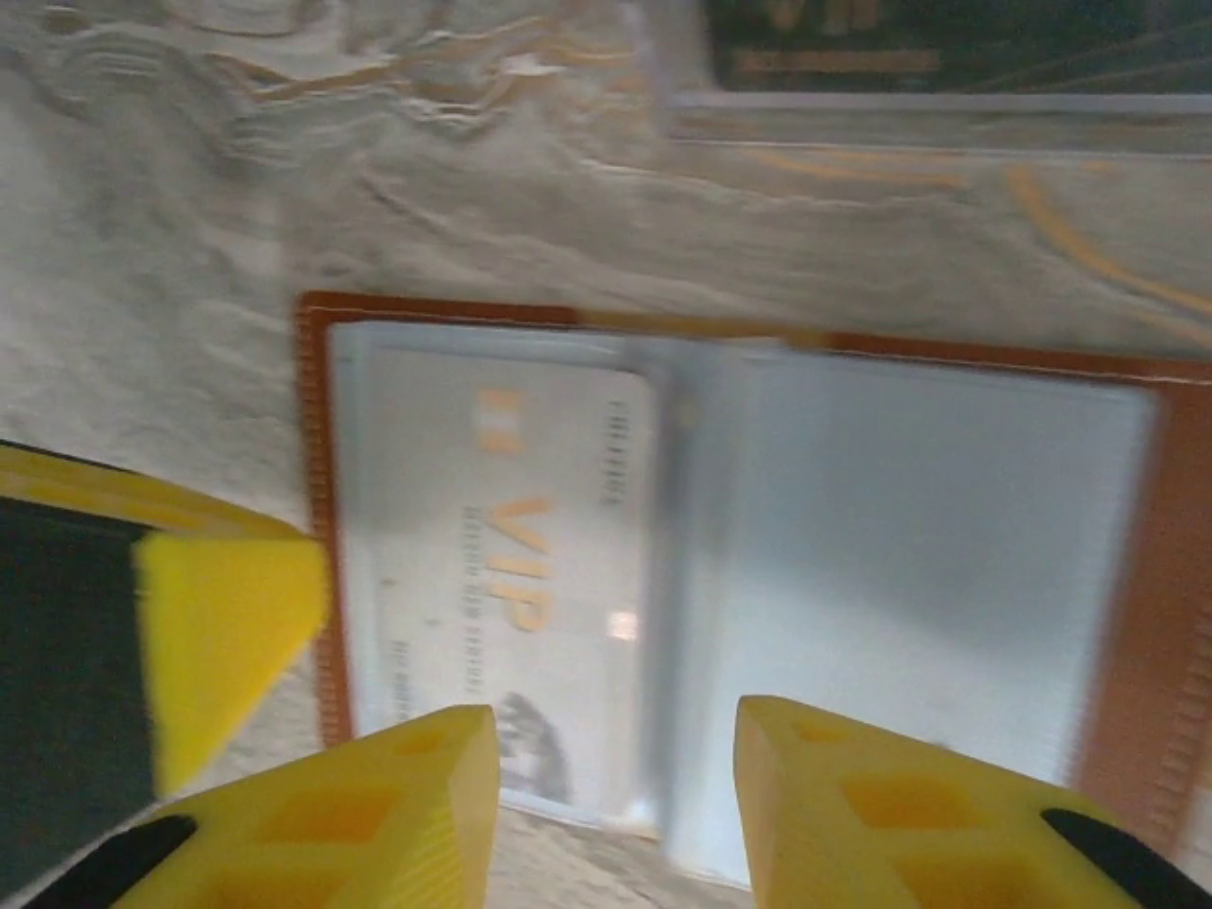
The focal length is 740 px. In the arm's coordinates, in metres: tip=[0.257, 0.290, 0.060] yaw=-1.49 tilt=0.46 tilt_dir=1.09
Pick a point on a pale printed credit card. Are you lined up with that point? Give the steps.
Pale printed credit card: pixel (512, 468)
Going straight down, the gripper lands at: (709, 603)
Offset right in the image ~ -0.039 m
Offset up in the image ~ 0.023 m
Image right, in the arm's axes = (cos(yaw), sin(yaw)) = (cos(-1.49), sin(-1.49)) = (0.081, -0.997)
Image up, in the arm's axes = (-sin(yaw), cos(yaw)) = (0.997, 0.081)
Move = offset right * image right + offset up * image up = -0.039 * (0.081, -0.997) + 0.023 * (0.997, 0.081) = (0.020, 0.041) m
Target = tip + move = (0.257, 0.290) + (0.020, 0.041) = (0.277, 0.331) m
Distance to move = sqrt(0.020**2 + 0.041**2) = 0.046 m
Lined up (within 0.02 m)? 0.046 >= 0.02, so no
